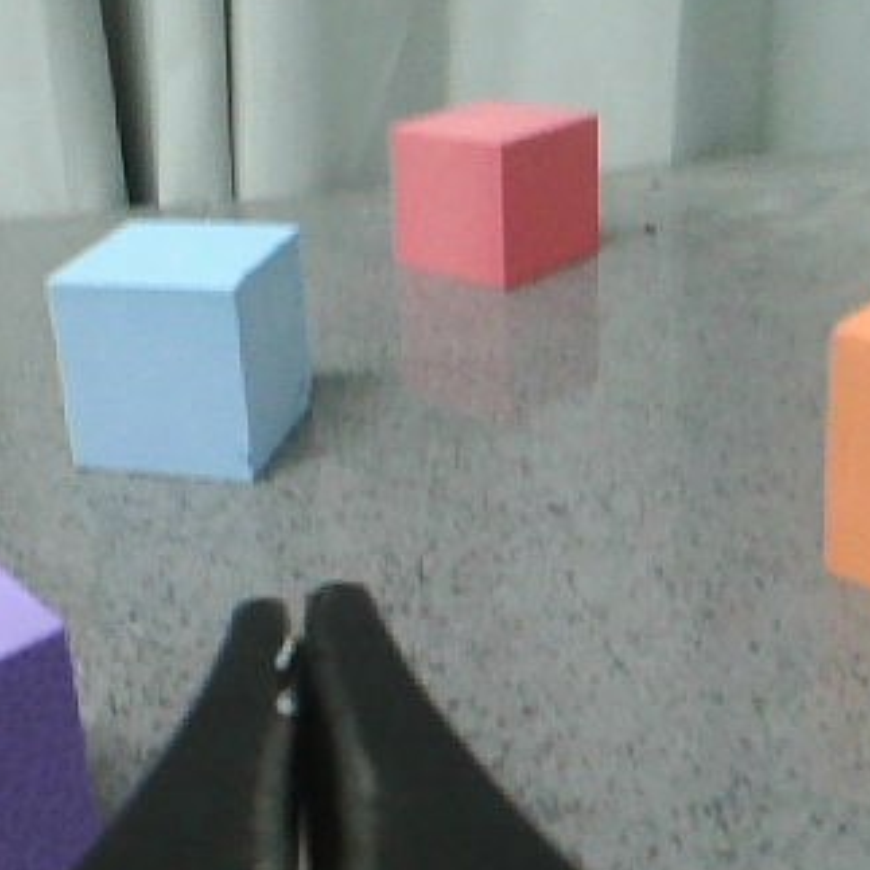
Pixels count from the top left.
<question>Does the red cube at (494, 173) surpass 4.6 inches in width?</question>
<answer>no</answer>
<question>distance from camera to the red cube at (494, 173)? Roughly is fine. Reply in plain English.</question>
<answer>The camera's distance to the red cube at (494, 173) comes out to 20 inches.</answer>
